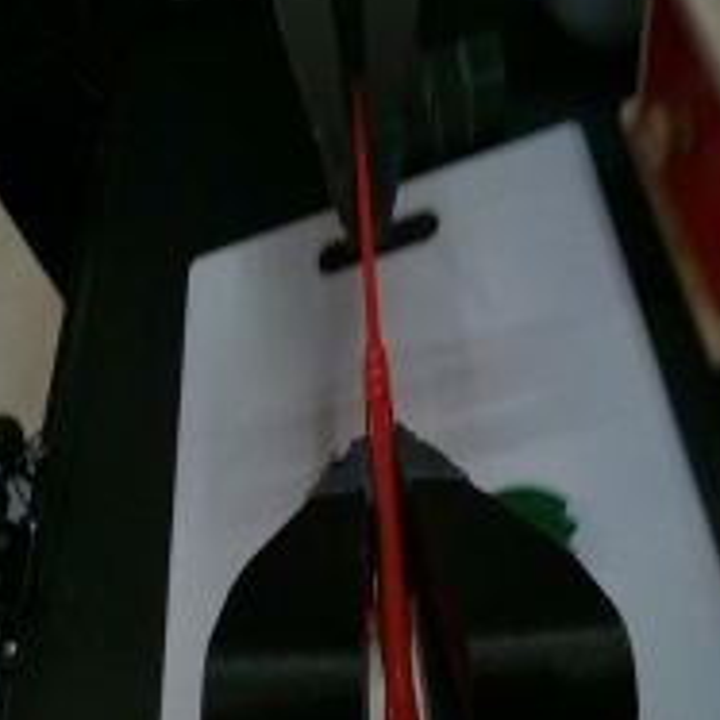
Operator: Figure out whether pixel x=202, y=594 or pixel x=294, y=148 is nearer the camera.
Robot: Closer: pixel x=202, y=594
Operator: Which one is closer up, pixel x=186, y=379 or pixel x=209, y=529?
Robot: Pixel x=209, y=529 is nearer.
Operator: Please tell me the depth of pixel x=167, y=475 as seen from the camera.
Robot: Depth: 371 millimeters.
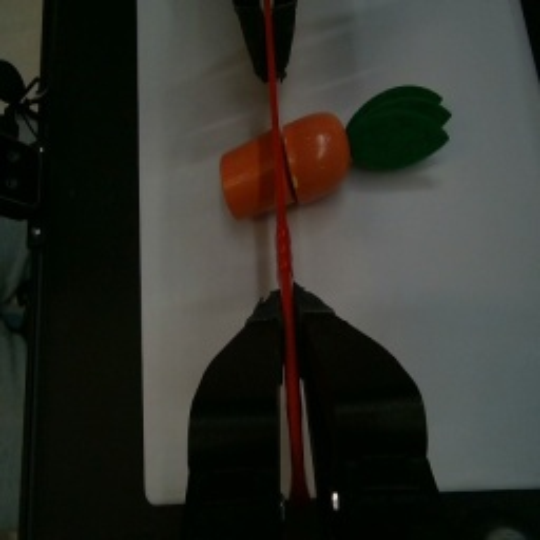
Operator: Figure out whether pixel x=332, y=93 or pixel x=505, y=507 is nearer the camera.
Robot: Closer: pixel x=505, y=507
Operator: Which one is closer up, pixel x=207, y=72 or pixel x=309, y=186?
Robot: Pixel x=309, y=186 is nearer.
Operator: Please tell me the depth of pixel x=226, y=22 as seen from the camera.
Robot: Depth: 260 millimeters.
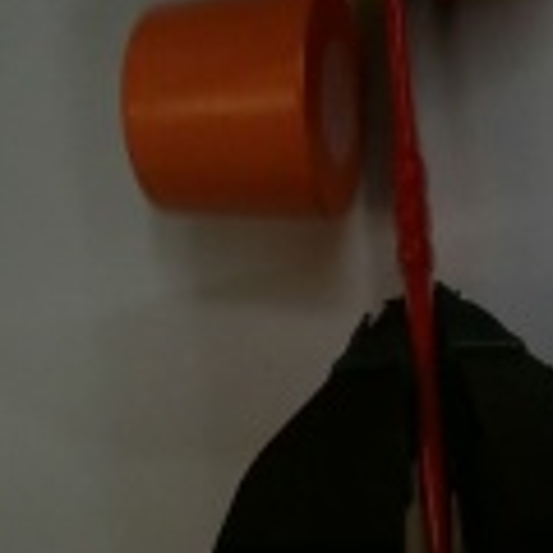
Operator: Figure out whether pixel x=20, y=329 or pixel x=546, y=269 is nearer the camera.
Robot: Closer: pixel x=546, y=269
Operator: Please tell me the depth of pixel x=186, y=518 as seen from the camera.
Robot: Depth: 172 millimeters.
